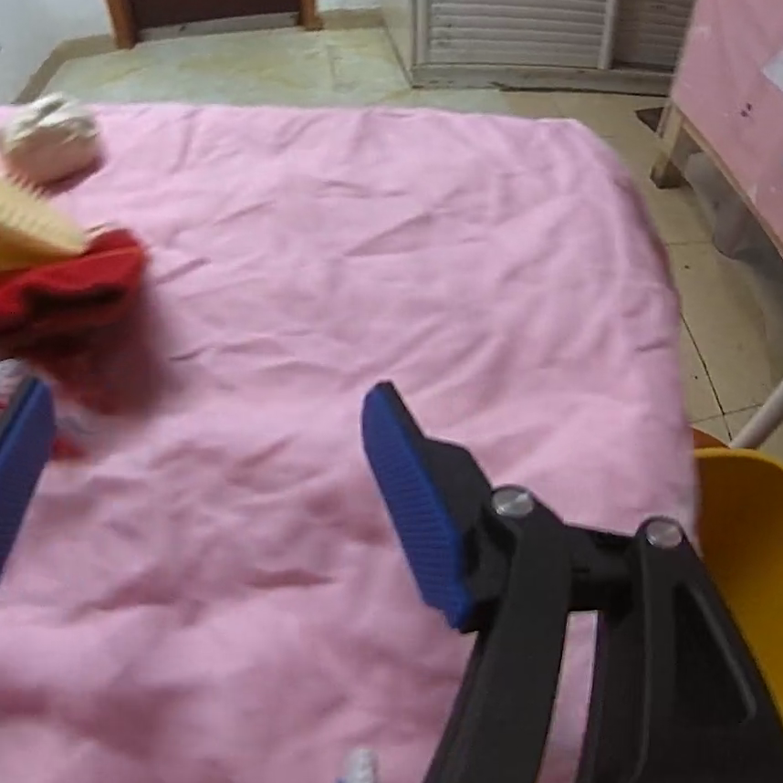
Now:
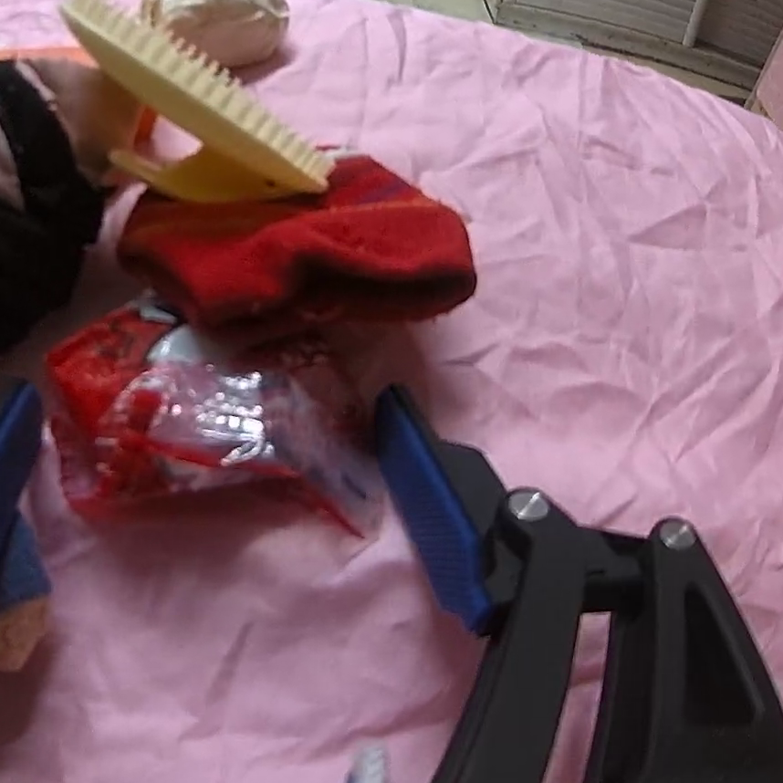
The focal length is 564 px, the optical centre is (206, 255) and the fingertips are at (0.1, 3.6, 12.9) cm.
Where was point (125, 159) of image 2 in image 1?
out of view
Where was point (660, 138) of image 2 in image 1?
[403, 166]
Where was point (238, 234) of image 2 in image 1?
[1, 284]
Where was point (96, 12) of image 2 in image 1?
out of view
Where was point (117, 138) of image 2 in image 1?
out of view
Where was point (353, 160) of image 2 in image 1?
[111, 232]
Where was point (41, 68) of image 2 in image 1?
out of view
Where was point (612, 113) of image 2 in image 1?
[360, 156]
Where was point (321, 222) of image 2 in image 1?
[49, 270]
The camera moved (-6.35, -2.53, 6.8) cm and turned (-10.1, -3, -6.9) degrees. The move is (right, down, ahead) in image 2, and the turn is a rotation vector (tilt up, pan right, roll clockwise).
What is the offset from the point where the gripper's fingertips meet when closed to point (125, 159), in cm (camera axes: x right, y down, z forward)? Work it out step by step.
In image 1: out of view, so can't triangulate
Depth ≈ 13.8 cm
Right of the camera = (x - centre x) · depth / focal length = (125 - 206) · 13.8 / 564 = -2.0 cm
Down from the camera = (y - centre y) · depth / focal length = (159 - 255) · 13.8 / 564 = -2.3 cm
Offset = (right, down, depth) - fingertips = (-2.0, -2.3, 13.8) - (0.1, 3.6, 12.9) = (-2.1, -5.9, 0.9) cm
Between the fingers? no
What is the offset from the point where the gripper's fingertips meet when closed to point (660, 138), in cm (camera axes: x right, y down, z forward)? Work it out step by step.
In image 1: (403, 166)
Lens distortion: too large to triangulate
Depth ≈ 15.6 cm
Right of the camera ≈ 16.9 cm
Down from the camera ≈ -4.4 cm
Offset = (right, down, depth) - fingertips = (16.9, -4.4, 15.6) - (0.1, 3.6, 12.9) = (16.8, -8.0, 2.7) cm
Between the fingers? no
